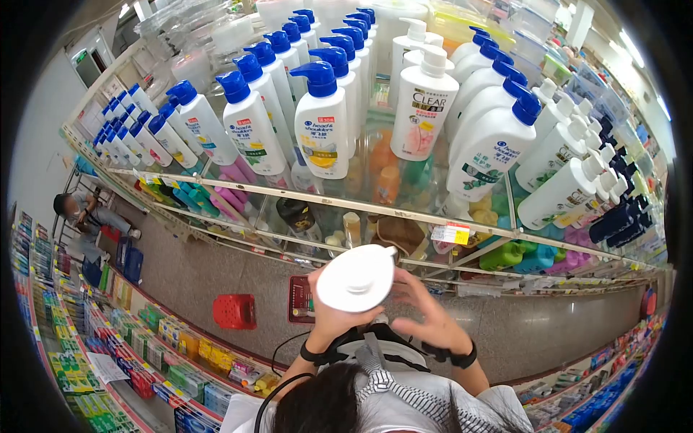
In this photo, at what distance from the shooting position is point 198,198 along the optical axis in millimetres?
662

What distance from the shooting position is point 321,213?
4.948ft

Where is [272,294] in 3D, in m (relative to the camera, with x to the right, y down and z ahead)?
(-0.488, 0.547, 1.378)

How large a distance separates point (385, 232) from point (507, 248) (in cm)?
38.9

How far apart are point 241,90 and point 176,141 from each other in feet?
0.891

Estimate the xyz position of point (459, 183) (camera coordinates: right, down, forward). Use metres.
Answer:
(0.198, -0.052, 0.343)

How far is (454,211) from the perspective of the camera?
53.2 cm

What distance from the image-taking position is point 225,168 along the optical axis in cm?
67.9

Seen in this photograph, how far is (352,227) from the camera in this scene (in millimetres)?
594

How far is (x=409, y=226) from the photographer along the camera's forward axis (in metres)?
0.670

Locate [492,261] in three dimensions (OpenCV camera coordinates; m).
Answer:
(0.470, 0.153, 0.580)

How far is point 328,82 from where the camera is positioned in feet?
0.752

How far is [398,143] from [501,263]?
0.493 m

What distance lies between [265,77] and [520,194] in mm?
546

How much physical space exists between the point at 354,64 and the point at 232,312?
140.4 centimetres

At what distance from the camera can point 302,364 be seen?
30.6 cm

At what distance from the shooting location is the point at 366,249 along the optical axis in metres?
0.243
